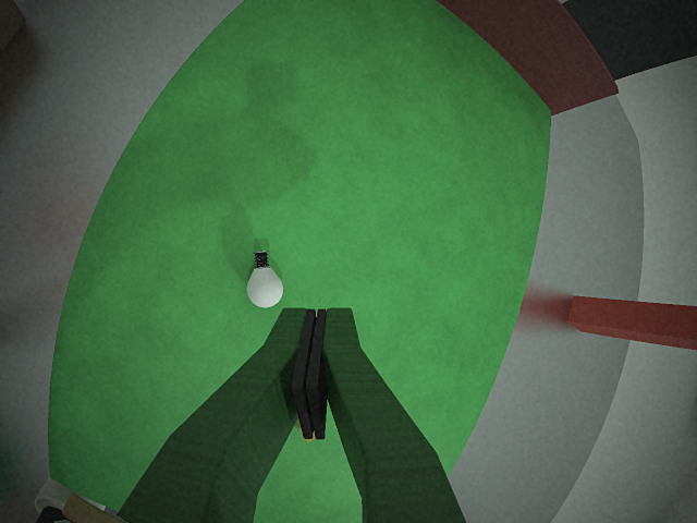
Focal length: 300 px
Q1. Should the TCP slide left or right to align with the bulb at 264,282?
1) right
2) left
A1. 2

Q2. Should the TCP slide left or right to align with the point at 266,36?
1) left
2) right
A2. 1

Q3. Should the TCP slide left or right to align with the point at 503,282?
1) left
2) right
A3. 2

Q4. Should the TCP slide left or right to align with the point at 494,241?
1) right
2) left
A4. 1

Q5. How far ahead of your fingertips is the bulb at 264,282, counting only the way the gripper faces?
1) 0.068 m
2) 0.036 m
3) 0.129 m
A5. 3

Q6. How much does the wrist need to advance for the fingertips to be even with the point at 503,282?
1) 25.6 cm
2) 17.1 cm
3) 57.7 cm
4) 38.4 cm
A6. 1

